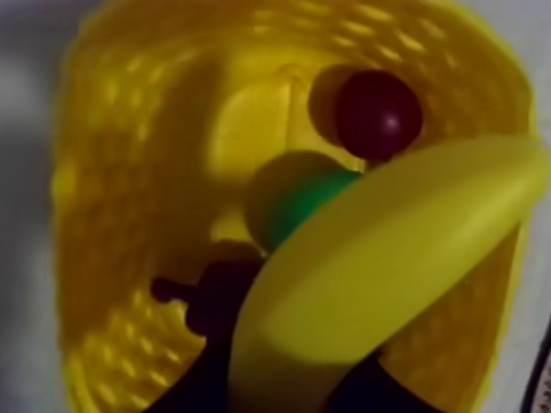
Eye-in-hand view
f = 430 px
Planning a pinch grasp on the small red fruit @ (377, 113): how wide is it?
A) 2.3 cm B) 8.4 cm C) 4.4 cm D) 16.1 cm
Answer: C
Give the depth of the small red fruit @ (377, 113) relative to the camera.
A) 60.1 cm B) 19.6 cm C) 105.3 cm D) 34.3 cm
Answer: B
